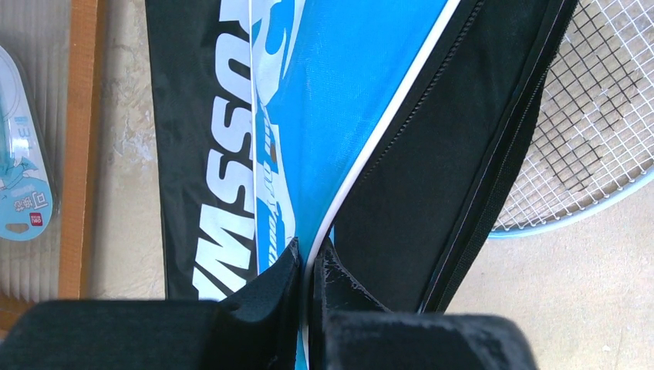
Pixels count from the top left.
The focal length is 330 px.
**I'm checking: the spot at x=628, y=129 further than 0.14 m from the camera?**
yes

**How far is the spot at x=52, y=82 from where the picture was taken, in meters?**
0.264 m

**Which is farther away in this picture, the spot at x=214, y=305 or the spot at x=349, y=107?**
the spot at x=349, y=107

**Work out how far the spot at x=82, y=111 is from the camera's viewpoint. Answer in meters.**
0.262 m

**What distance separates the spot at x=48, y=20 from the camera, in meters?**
0.253 m

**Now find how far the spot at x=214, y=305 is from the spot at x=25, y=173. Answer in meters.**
0.346 m

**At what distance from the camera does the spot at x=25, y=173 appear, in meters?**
0.277 m

